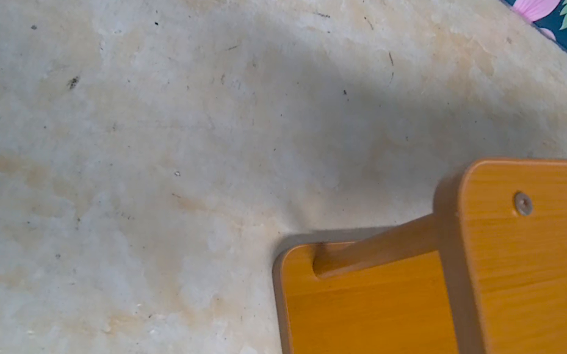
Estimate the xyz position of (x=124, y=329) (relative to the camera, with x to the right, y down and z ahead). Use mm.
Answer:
(-83, 75, 204)

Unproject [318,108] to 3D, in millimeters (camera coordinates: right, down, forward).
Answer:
(25, -44, 306)

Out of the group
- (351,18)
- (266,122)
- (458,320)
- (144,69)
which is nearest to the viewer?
(458,320)

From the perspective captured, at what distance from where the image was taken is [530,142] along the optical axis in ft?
1.327

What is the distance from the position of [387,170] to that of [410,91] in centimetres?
7.7

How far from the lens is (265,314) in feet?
0.781

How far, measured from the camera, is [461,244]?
0.398 ft

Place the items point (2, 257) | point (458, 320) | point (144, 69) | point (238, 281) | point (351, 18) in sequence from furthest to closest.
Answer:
point (351, 18) → point (144, 69) → point (238, 281) → point (2, 257) → point (458, 320)

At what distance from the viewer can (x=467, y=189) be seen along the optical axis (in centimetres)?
12.7

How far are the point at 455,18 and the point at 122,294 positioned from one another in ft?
1.222

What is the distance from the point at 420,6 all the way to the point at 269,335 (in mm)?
307

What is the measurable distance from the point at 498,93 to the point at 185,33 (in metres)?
0.295

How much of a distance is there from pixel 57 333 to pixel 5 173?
8.0 centimetres

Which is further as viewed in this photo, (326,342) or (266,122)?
(266,122)

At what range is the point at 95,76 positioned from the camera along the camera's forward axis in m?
0.244

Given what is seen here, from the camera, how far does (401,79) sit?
1.158 feet

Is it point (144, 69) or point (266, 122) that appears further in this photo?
point (266, 122)

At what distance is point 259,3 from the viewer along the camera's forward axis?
1.027 feet

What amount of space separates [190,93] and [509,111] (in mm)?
306

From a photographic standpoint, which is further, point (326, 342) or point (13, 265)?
point (326, 342)

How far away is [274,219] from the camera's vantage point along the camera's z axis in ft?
0.857

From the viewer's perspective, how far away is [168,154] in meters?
0.246

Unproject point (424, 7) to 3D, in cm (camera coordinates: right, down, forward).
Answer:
(12.6, -13.8, 39.4)
